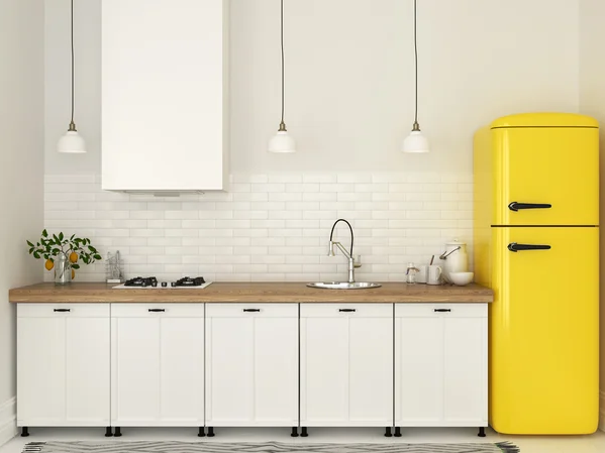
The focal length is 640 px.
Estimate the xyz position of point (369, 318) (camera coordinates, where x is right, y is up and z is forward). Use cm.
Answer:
(45, -62, 429)

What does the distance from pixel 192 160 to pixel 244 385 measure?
1.61 m

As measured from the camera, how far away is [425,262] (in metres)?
4.97

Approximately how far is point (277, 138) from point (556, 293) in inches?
86.6

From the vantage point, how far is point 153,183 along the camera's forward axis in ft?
14.9

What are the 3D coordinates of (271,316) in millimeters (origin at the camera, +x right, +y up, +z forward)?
(-212, -608, 4305)

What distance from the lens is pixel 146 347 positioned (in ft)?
14.1

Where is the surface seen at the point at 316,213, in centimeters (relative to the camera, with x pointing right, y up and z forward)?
(11, 10, 499)

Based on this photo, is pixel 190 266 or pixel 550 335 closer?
pixel 550 335

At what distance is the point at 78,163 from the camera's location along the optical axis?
5022 millimetres

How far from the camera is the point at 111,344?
430 centimetres

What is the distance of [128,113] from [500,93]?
2825 mm

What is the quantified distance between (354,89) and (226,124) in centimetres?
104

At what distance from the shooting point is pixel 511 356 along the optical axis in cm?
424

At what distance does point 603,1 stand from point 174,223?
358 cm

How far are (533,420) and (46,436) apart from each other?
10.8 ft

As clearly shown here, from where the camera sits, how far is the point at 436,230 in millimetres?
4970

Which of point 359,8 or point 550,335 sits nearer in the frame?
point 550,335

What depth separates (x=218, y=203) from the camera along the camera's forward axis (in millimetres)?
5003

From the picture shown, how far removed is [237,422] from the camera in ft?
14.1
